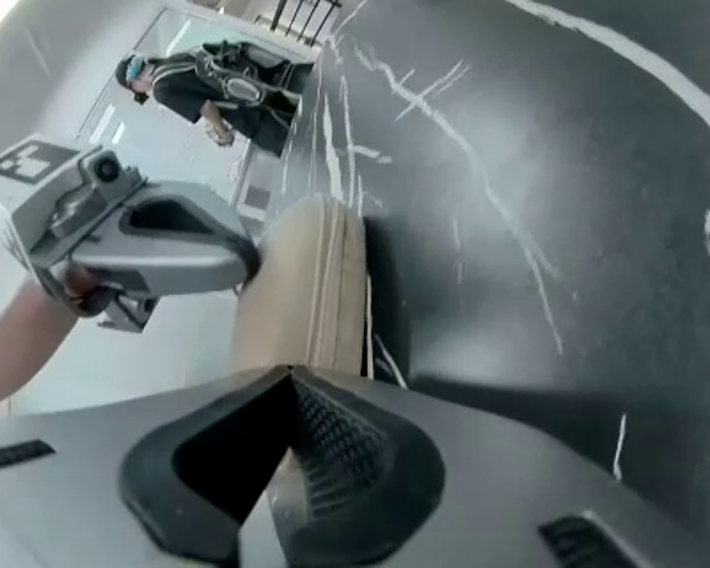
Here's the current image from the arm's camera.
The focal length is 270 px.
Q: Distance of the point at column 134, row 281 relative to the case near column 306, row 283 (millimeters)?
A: 94 millimeters
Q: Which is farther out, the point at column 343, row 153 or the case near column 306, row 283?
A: The point at column 343, row 153
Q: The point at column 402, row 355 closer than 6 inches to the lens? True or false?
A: True
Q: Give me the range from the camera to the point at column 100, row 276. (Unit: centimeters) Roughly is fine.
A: 12 centimeters
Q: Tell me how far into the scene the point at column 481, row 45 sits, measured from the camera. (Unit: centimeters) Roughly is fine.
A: 10 centimeters
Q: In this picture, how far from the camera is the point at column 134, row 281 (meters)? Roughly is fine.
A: 0.11 meters
